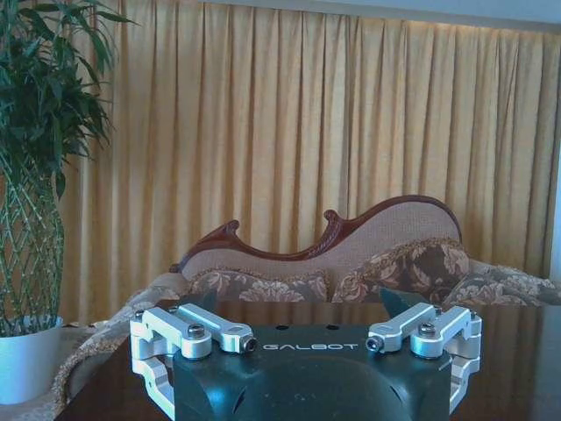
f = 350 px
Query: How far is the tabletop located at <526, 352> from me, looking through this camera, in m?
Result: about 0.591 m
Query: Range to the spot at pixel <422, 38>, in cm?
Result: about 253.3 cm
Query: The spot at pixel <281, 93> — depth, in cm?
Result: about 244.1 cm
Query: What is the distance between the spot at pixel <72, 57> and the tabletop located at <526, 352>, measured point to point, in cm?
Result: about 220.7 cm
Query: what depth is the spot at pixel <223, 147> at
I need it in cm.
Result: about 243.3 cm
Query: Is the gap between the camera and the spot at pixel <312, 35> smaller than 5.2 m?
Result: yes
